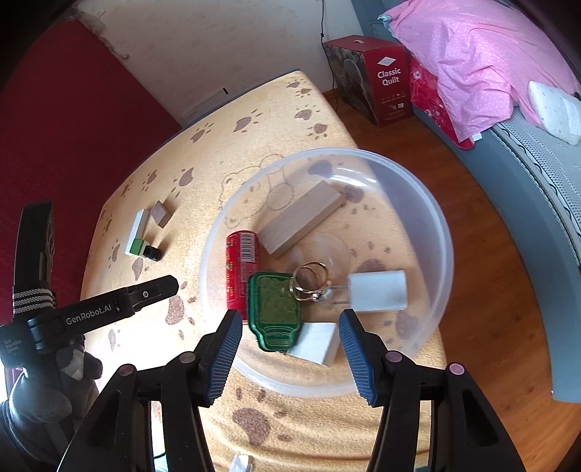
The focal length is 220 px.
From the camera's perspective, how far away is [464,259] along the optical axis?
719 millimetres

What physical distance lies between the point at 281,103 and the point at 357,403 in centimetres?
44.9

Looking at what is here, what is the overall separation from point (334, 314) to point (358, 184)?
0.135 m

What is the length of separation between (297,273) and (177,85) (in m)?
1.735

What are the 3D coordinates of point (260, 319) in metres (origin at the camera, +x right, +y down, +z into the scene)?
(-0.024, 0.049, 0.166)

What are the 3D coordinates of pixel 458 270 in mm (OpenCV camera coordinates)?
(669, 60, 720)

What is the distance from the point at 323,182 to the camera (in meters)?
0.219

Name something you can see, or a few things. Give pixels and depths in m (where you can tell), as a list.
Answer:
- green tag (274, 312): 0.171 m
- white plug (378, 291): 0.155 m
- wooden block (301, 222): 0.211 m
- white block (316, 343): 0.153 m
- clear plastic bowl (429, 203)
- red tube (242, 269): 0.200 m

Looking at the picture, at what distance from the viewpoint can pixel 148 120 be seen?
101.9 cm

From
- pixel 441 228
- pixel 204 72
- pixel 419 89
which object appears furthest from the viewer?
pixel 204 72

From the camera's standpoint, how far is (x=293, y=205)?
0.220 meters

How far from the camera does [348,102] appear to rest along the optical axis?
4.271 feet

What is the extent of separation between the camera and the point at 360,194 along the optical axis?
0.705ft

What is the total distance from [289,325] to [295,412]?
0.271 ft

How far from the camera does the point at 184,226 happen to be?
0.305 m

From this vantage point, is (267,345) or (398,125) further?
(398,125)

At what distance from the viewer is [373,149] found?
1.093 metres

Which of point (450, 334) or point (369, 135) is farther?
point (369, 135)
